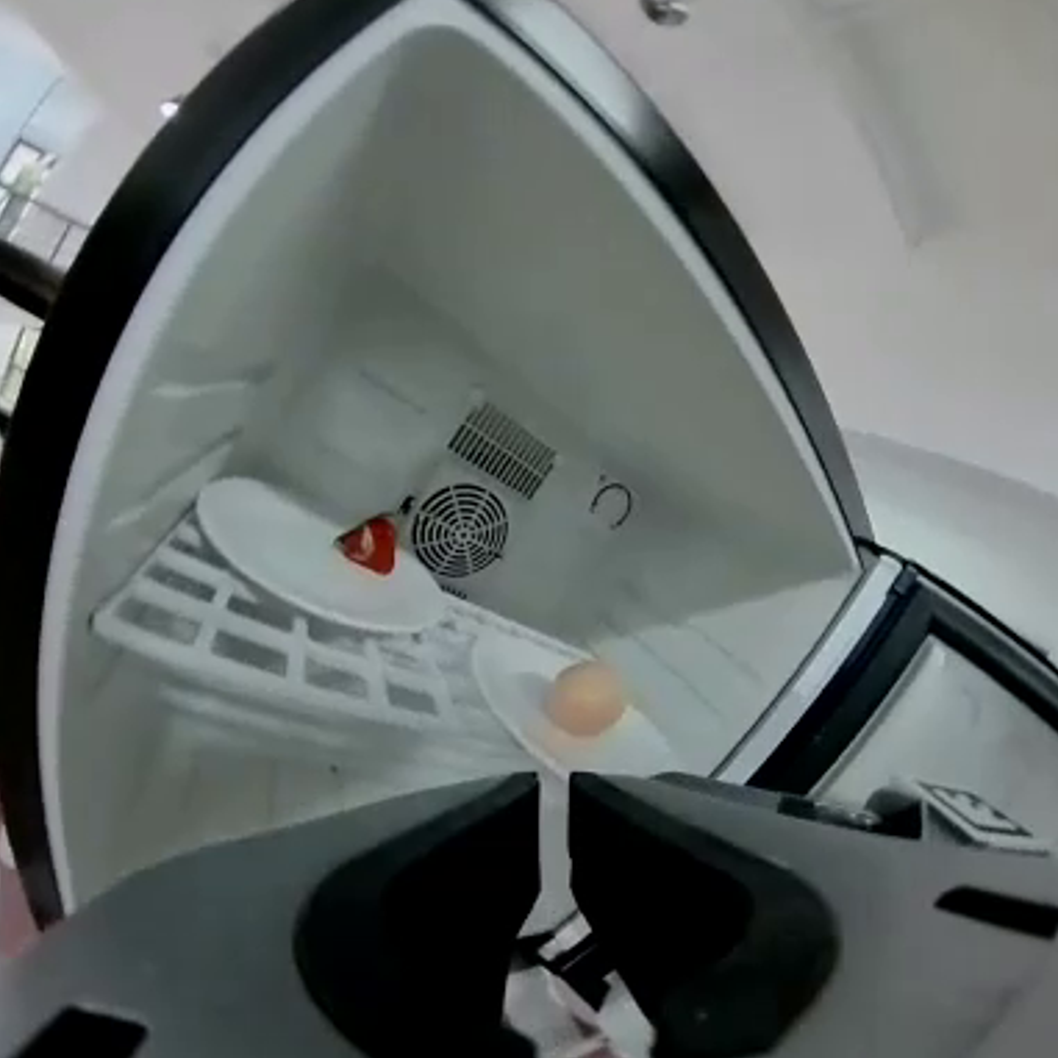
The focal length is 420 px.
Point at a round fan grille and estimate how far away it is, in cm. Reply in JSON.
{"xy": [459, 523], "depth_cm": 32.1}
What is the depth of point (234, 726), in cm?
30.1
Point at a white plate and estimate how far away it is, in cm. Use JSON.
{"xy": [256, 529], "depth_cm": 18.9}
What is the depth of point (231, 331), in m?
0.104
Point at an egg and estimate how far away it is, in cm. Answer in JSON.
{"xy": [584, 701], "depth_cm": 22.5}
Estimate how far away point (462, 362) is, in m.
0.278
